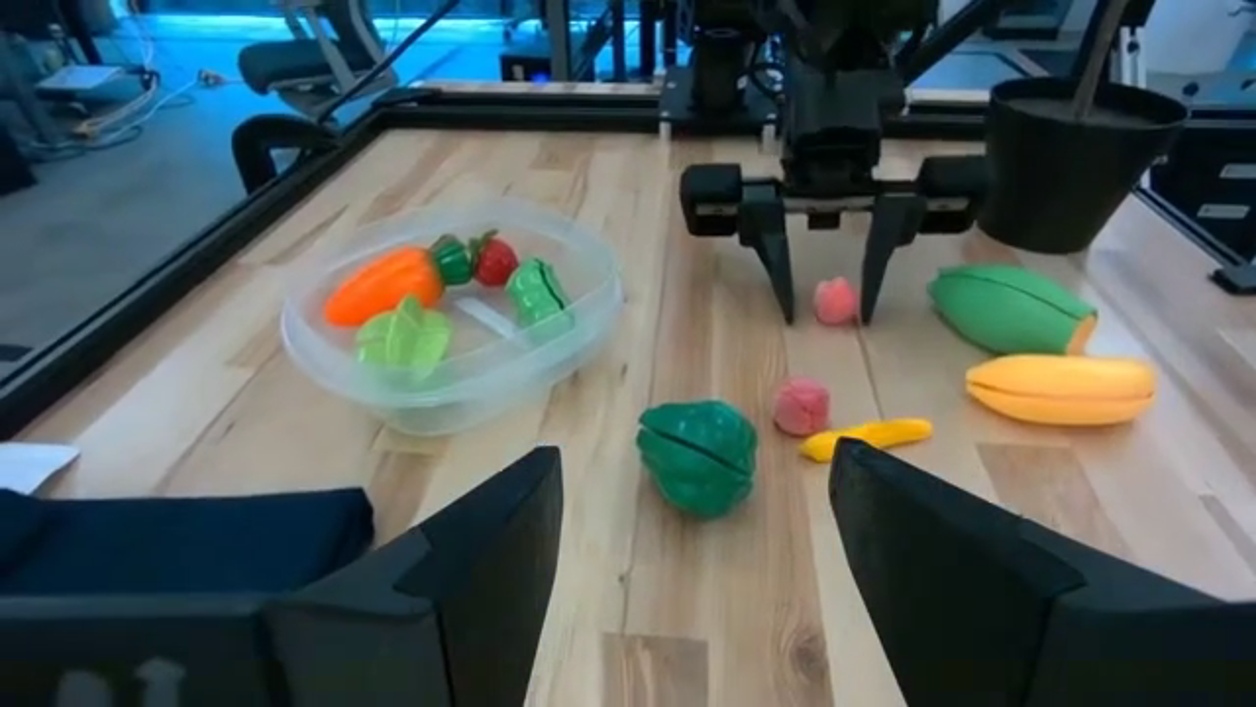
If an outpainting tool extended the scene outward past the green pepper at (695, 435), away from the small strawberry at (495, 258), which border would grow, left or right? Answer in JSON.
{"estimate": "right"}
Stretching a string straight from the camera to each, which of the small strawberry at (495, 258) or the green pepper at (695, 435) needs more string? Answer in JSON.
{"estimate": "the small strawberry"}
Using a depth slice that isolates whichever of the green pepper at (695, 435) and the small strawberry at (495, 258) is nearer, would the slice exclude the small strawberry at (495, 258)? Answer in JSON.
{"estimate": "yes"}
To guide a person at the camera from the green pepper at (695, 435) to the small strawberry at (495, 258), do I say go right or left? Answer in JSON.
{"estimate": "left"}
